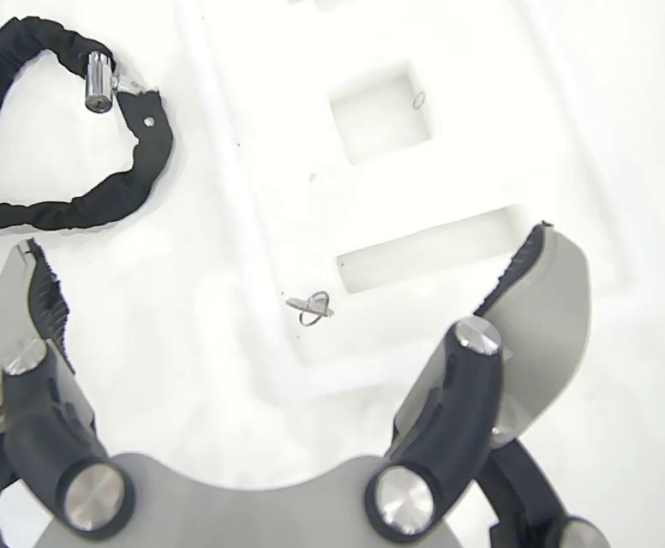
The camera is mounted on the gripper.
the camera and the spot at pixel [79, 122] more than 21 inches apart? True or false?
false
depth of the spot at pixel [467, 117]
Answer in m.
0.230 meters
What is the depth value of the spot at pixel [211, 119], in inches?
10.3 inches
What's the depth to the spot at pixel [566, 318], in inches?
3.6 inches
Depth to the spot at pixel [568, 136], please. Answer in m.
0.221 meters
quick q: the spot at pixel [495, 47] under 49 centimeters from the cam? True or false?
true
